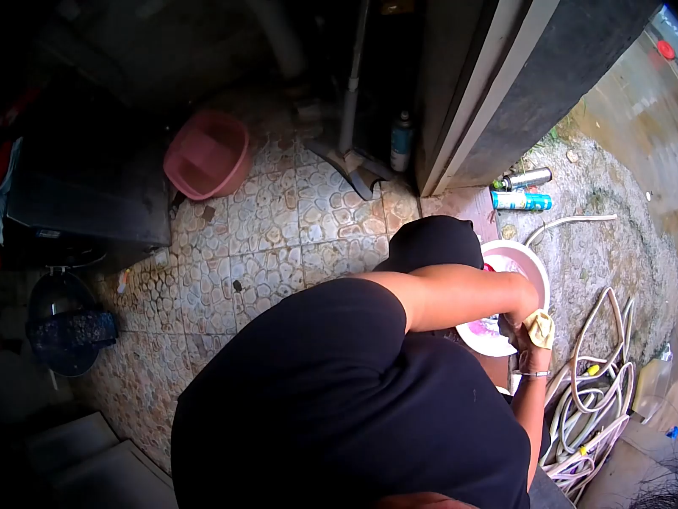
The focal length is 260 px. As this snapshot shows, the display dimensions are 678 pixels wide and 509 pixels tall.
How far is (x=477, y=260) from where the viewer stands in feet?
1.247

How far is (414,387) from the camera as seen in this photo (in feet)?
0.519

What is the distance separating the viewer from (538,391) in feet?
1.024

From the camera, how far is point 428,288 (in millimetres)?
267

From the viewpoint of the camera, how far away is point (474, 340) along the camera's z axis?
70.0 cm

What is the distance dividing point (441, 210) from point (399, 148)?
0.854 ft

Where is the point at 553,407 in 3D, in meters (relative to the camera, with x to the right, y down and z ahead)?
(0.903, 0.653, 0.677)

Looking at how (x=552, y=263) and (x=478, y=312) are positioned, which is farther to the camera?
(x=552, y=263)

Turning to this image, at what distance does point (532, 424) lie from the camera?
0.276m

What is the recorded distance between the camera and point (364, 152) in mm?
878

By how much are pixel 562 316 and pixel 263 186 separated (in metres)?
1.328

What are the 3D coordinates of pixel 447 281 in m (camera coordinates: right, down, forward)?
(0.124, 0.030, 0.281)

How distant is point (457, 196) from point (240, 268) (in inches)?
31.95

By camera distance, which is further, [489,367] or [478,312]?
[489,367]

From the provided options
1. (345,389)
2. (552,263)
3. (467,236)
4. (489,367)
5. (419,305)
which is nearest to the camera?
(345,389)

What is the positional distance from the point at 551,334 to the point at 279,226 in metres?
0.849

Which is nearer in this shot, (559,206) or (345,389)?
(345,389)

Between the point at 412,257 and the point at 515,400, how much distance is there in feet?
1.135

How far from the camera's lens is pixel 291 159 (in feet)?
3.060

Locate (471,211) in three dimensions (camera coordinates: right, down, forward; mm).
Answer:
(443, -149, 794)

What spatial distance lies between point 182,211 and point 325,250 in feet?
2.220

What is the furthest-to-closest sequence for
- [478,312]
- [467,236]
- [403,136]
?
[403,136] > [467,236] > [478,312]

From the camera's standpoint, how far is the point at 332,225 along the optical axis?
2.880 ft
